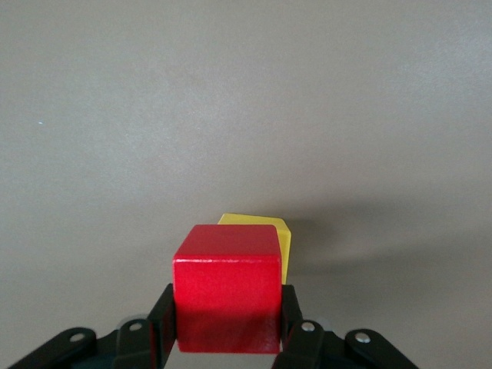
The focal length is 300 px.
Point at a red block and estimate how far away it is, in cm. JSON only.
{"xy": [226, 265], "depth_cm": 13.1}
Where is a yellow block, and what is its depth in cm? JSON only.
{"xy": [229, 218], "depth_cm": 23.1}
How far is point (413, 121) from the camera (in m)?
0.236
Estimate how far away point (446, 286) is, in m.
0.249
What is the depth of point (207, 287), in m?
0.133
